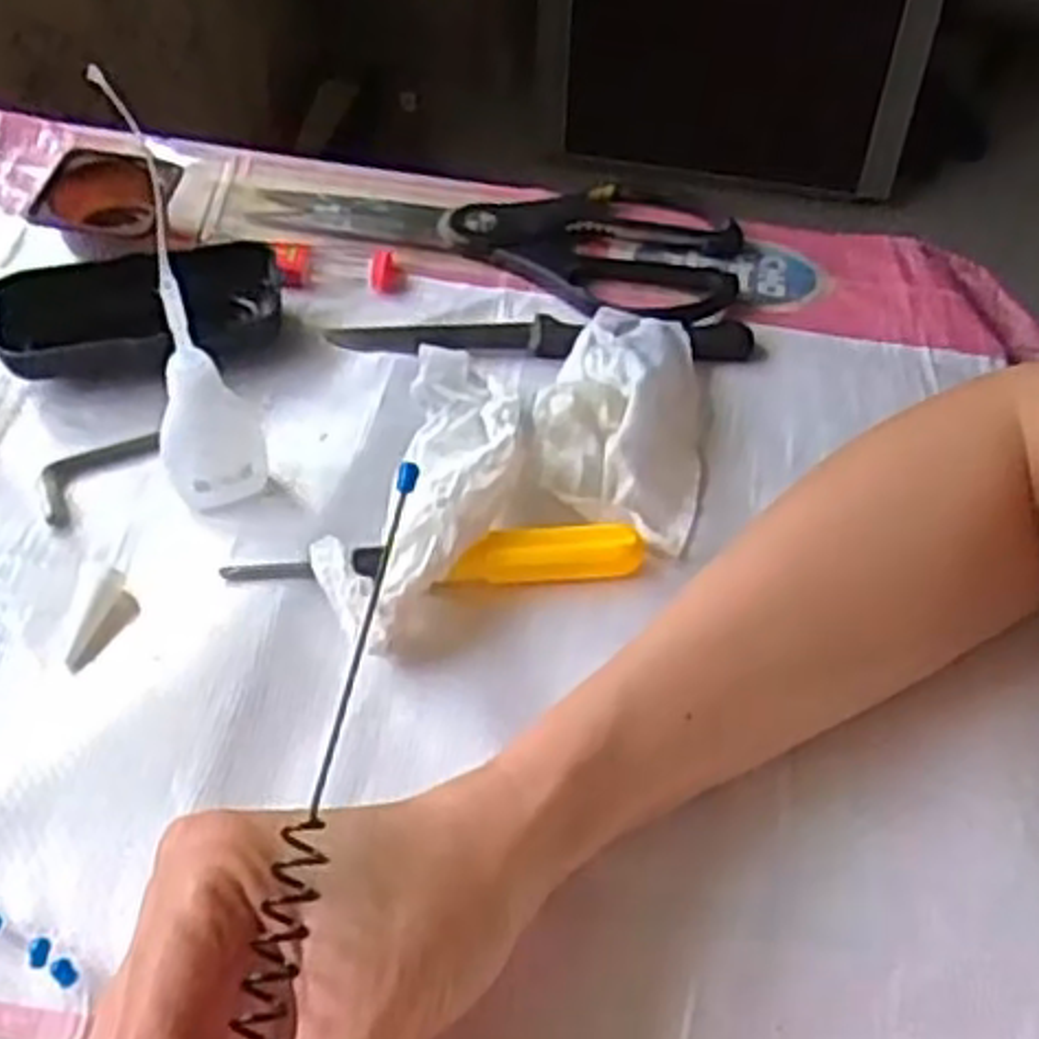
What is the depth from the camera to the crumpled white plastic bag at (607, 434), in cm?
48.6
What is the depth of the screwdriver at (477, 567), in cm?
43.5
